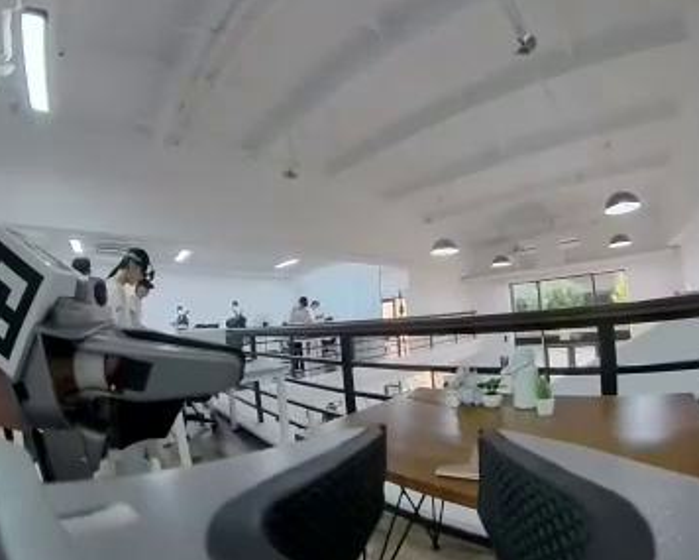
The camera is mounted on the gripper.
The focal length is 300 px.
The surface at 529,413 and the clip at pixel 460,470: which of them is farther from the lens?
the surface at 529,413

which is deeper the surface at 368,458 or the surface at 291,120
the surface at 291,120

How far is the surface at 474,480 from where the picture was taken (centimetres)? Round it.
about 43 cm

What's the z-distance of the surface at 203,354 from the camera (centimetres)? Round it.
about 19 cm

What's the distance from my viewpoint to the surface at 517,69 (centimetres)? Round it.
about 251 cm

Report the point-to-point distance between the surface at 291,120 and the surface at 529,413. [centimetres] Round it.
about 400 cm

Depth estimate for the surface at 397,111, please. [centimetres] Round it.
about 344 cm

